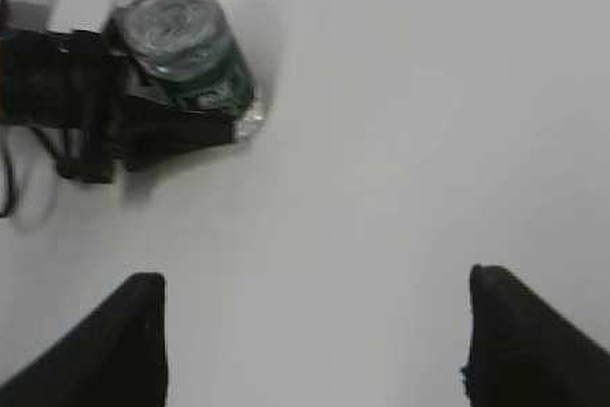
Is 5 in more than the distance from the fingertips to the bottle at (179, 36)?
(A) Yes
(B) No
B
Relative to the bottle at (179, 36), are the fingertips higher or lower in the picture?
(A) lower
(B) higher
A
